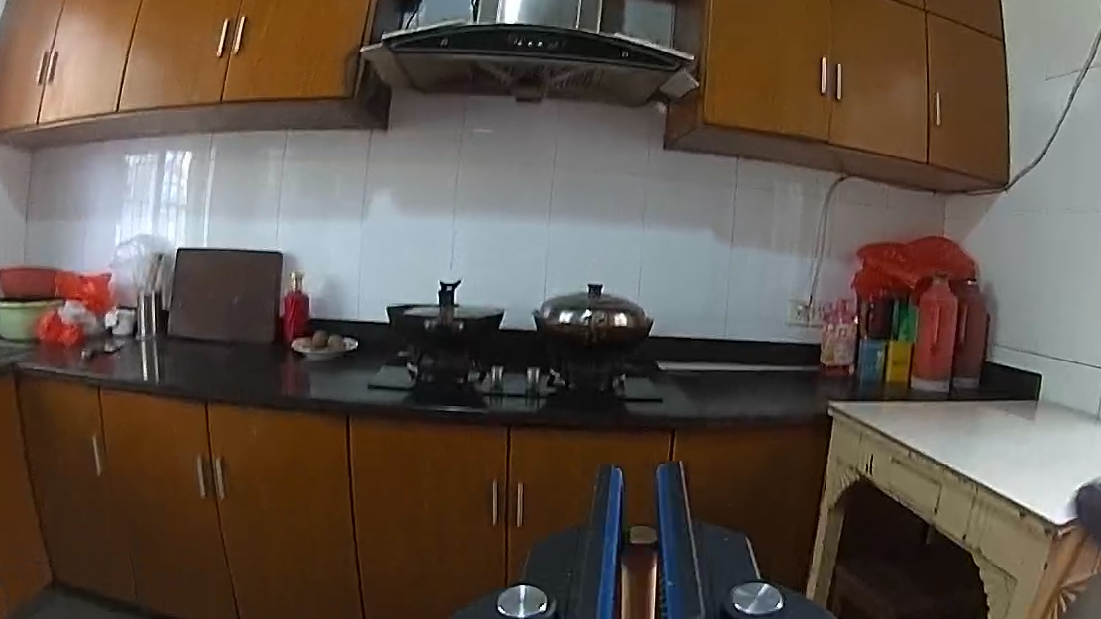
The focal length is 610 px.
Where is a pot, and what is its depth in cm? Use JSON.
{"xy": [596, 316], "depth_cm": 151.6}
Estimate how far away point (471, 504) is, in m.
1.316
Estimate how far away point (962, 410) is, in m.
1.392
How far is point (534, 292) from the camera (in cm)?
184.0
